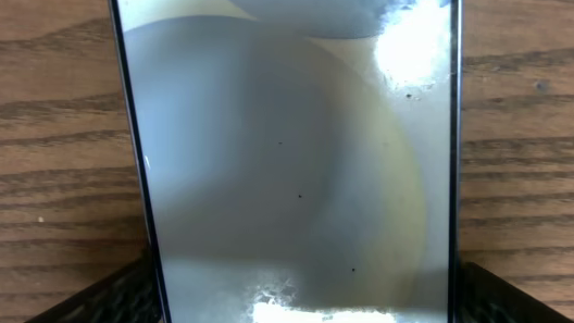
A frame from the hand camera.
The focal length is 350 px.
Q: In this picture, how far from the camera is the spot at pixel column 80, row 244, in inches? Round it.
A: 4 inches
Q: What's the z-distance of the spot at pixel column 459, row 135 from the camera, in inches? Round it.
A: 3 inches
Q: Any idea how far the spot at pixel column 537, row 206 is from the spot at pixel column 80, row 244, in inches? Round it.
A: 5 inches
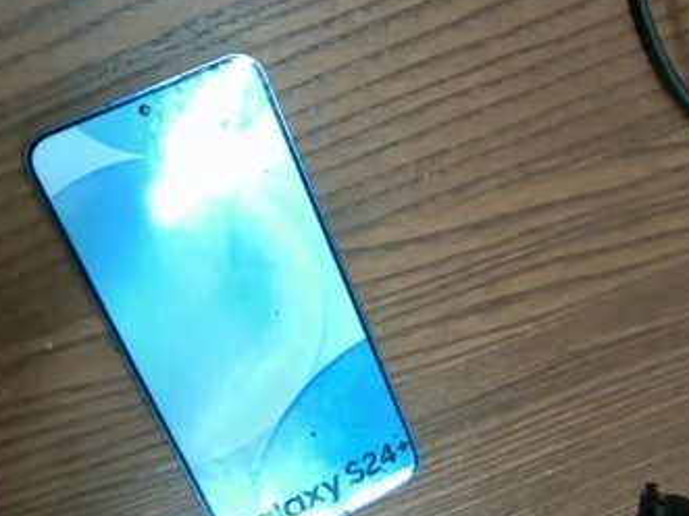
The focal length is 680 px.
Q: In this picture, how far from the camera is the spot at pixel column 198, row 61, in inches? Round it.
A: 8 inches
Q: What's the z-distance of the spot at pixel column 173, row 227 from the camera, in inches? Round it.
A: 8 inches
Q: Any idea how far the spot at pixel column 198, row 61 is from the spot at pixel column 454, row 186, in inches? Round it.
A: 4 inches
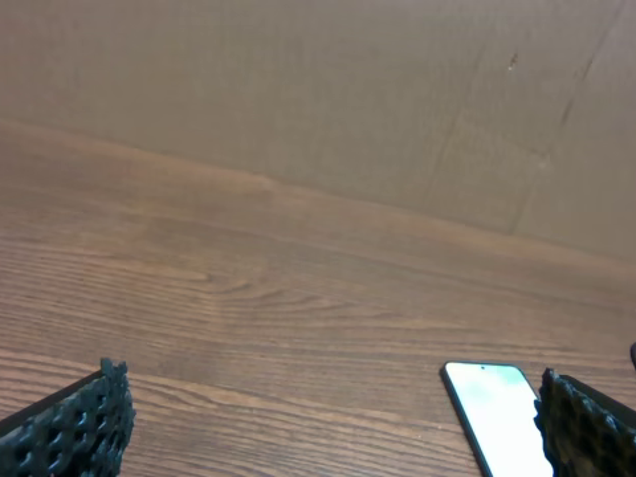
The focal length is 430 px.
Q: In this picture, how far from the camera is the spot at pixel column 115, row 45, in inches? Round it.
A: 21 inches
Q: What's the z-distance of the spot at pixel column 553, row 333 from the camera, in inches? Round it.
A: 17 inches
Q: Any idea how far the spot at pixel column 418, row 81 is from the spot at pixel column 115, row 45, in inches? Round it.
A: 15 inches
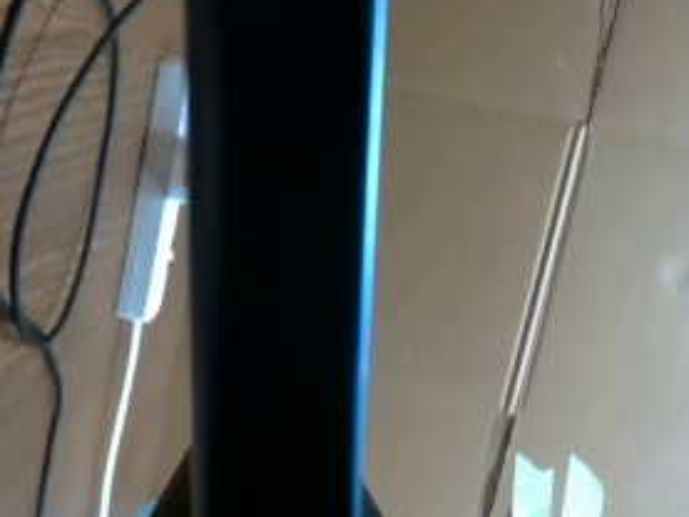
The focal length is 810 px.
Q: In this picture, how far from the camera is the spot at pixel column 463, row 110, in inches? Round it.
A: 40 inches
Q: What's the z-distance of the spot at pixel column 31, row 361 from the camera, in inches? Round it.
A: 17 inches
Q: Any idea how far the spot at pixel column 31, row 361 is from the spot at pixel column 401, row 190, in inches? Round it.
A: 26 inches
